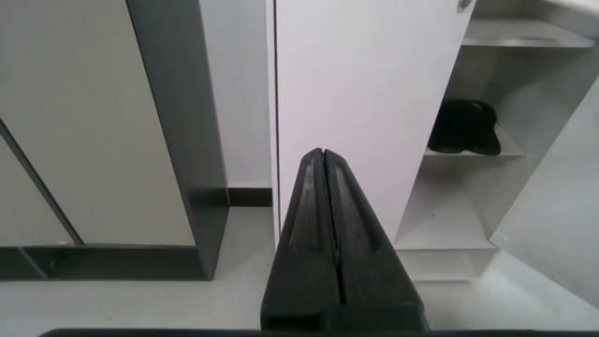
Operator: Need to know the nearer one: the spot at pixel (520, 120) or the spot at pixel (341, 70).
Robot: I'd say the spot at pixel (341, 70).
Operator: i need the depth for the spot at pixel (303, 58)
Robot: 0.404 m from the camera.
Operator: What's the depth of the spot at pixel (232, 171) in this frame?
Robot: Depth: 0.850 m.
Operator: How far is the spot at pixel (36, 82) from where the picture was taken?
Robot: Maybe 0.425 m.
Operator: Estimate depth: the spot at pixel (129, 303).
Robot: I'd say 0.694 m.
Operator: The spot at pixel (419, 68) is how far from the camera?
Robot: Depth: 0.412 m.
